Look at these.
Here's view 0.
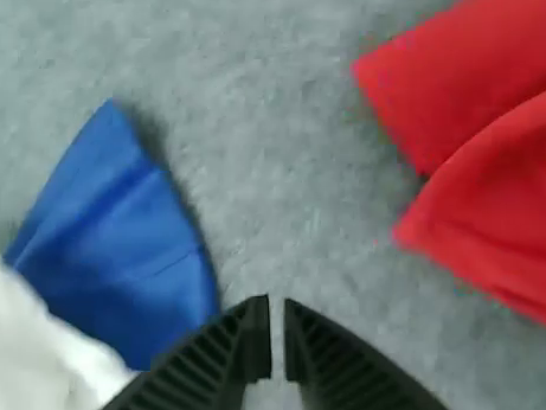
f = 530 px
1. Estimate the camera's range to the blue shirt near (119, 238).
25.0 cm
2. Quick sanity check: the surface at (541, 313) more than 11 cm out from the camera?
yes
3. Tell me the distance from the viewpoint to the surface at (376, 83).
21.4 cm
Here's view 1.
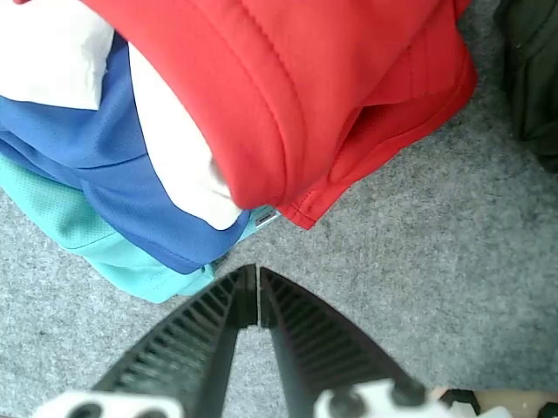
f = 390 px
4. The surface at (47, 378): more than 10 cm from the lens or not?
yes
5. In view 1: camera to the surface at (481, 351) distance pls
22.9 cm
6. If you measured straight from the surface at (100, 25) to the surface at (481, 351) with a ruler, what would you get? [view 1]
25.0 cm
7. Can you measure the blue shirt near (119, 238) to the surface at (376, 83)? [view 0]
13.4 cm
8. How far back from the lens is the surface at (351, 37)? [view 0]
23.5 cm
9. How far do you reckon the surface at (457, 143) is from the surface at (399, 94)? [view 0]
3.0 cm
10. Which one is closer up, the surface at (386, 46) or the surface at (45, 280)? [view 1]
the surface at (386, 46)
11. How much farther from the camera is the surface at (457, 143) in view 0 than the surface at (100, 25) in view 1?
6.5 cm
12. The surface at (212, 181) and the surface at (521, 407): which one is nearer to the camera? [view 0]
the surface at (521, 407)
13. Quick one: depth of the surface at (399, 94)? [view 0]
21.0 cm
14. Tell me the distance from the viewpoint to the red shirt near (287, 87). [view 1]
9.7 cm
